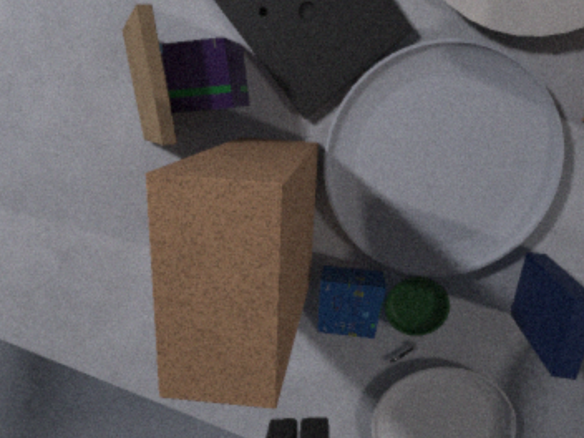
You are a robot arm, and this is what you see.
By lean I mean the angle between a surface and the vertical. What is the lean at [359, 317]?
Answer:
Approximately 60 degrees.
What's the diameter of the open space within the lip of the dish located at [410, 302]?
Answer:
Approximately 53 mm.
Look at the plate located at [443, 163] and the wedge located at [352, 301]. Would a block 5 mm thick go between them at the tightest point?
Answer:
Yep.
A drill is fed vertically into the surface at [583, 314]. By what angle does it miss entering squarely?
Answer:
Approximately 1 degree.
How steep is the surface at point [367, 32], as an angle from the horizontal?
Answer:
Approximately 0 degrees.
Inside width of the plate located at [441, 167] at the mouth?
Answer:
Approximately 184 mm.
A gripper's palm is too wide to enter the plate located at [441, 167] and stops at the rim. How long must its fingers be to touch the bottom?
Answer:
Approximately 10 mm.
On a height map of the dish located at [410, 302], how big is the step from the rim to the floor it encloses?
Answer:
Approximately 7 mm.
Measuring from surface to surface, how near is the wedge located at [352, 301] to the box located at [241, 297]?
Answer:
Approximately 11 mm.
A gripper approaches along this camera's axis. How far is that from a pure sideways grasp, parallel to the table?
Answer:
Approximately 74 degrees.
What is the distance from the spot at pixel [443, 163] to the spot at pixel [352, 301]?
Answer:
Approximately 138 mm.
